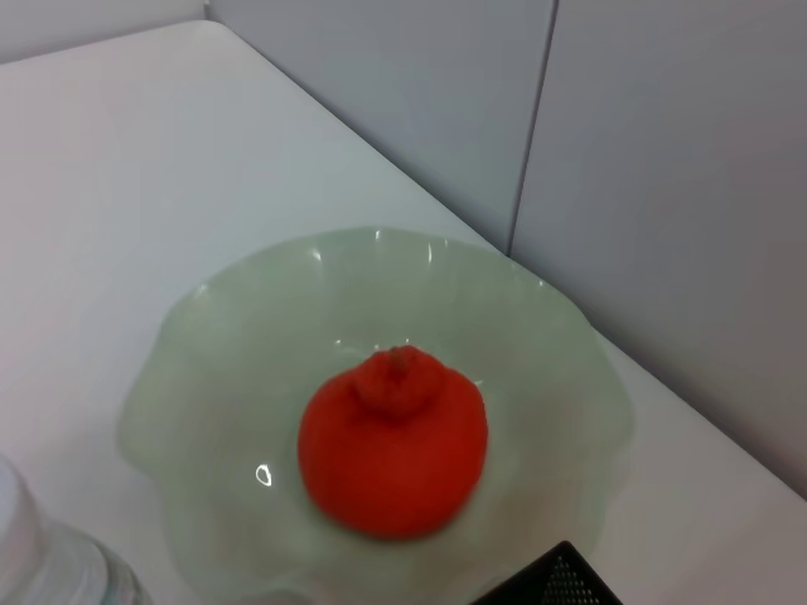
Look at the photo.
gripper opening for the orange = 8.1 cm
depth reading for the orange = 31.8 cm
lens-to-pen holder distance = 22.8 cm
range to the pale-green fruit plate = 37.4 cm
